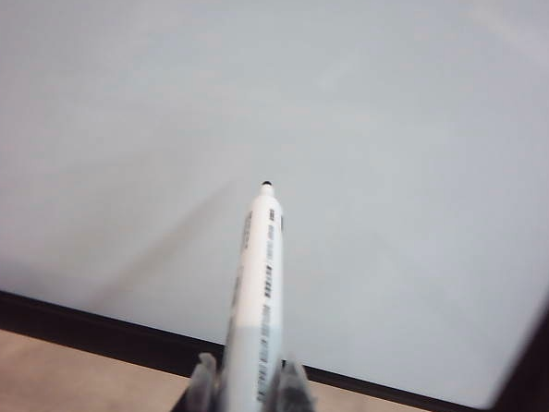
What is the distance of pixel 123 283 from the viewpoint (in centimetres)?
36.2

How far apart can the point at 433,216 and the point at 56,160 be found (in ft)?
0.869

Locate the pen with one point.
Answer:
(257, 294)

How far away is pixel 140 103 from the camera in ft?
0.886

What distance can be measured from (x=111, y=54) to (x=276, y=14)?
10.5 cm

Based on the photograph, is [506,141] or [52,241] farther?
[52,241]

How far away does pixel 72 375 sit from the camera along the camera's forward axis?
1.158m

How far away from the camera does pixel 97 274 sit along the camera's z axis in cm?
36.6

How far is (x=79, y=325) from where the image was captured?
400 millimetres

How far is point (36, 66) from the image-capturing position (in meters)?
0.275

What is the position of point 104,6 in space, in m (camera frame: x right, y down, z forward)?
(-0.096, -0.113, 0.244)

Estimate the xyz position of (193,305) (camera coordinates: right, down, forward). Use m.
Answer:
(-0.068, 0.084, 0.355)

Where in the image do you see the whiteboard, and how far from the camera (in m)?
(308, 127), 0.251 m

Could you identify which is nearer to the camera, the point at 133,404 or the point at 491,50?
the point at 491,50

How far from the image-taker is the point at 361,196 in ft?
0.871

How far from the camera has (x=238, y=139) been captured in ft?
0.873

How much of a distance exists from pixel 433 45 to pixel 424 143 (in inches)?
2.08

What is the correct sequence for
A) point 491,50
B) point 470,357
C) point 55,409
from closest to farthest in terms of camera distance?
point 491,50 → point 470,357 → point 55,409

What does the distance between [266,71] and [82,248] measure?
221mm
